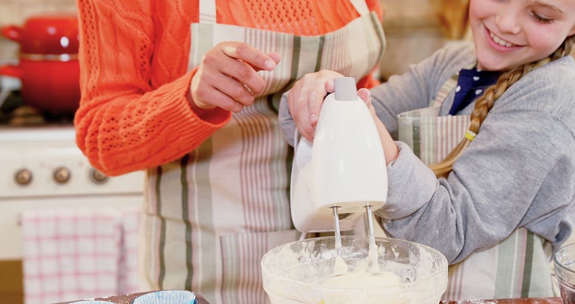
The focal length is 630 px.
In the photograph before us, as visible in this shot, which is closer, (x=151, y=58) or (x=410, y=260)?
(x=410, y=260)

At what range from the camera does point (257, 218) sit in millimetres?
1074

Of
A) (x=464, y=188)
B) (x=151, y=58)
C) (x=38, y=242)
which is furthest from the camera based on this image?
(x=38, y=242)

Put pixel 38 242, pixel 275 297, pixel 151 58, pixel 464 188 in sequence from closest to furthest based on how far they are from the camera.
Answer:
pixel 275 297, pixel 464 188, pixel 151 58, pixel 38 242

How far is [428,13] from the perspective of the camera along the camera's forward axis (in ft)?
7.55

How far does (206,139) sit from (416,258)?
43 cm

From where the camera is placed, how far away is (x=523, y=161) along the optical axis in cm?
85

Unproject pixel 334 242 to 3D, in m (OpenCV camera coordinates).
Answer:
(0.06, 0.11, 0.78)

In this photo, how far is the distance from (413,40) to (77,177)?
1.27m

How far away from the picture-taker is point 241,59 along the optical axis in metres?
0.76

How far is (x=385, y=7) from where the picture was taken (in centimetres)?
227

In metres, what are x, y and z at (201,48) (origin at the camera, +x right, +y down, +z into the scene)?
(-0.13, -0.16, 0.98)

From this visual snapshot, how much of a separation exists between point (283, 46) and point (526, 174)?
418 millimetres

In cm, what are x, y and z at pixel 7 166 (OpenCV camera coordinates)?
(-79, 4, 178)

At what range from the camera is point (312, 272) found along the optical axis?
0.77 meters

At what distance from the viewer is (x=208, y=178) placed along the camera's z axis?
1.07 metres

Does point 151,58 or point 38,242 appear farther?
point 38,242

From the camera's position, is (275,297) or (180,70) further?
(180,70)

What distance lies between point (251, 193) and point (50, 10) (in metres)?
1.57

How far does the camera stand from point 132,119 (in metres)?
0.94

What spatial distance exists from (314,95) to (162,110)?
10.6 inches

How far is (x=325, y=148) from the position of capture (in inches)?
25.4

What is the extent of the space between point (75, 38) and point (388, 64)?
109cm
